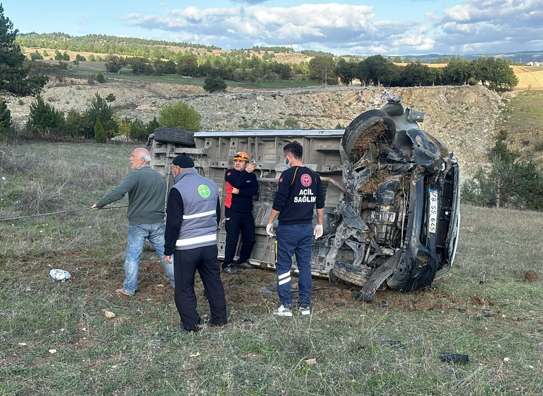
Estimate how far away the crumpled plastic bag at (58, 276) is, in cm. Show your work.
Opposite edges: (49, 272), (70, 278)
True size ≈ 28.3 cm
Size in the image = √((70 − 49)² + (278 − 272)²) = 22 px
Focal length ≈ 490 px
Depth = focal length × true size ÷ size in the image = 490 × 28.3 ÷ 22 = 630.3 cm
